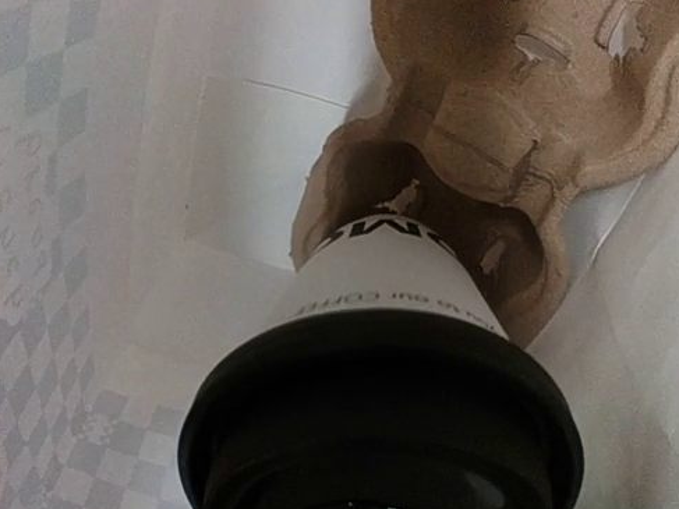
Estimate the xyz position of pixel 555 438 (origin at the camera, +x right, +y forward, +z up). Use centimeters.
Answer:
(3.8, 7.5, -3.3)

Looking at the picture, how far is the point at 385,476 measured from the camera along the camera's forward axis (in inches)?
2.59

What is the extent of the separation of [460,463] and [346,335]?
0.027 m

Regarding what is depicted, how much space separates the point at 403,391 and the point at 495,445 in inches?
0.66

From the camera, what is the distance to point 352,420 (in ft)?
0.217

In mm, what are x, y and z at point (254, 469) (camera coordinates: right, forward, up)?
(-13, 65, -31)

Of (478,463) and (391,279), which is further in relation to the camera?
(391,279)

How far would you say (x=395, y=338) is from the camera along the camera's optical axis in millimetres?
74

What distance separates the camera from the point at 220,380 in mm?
77

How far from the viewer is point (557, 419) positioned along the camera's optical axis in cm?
7.4

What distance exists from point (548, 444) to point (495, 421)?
16 millimetres

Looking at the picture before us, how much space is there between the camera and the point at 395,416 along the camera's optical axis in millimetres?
67

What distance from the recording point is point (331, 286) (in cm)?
9.8

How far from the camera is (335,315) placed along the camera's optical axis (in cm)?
8.0

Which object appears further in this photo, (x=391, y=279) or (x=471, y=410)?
(x=391, y=279)

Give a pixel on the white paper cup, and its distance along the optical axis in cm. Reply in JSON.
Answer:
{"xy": [382, 293], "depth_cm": 8.9}

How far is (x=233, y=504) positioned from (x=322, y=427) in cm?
2.0

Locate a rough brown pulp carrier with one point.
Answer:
(586,70)
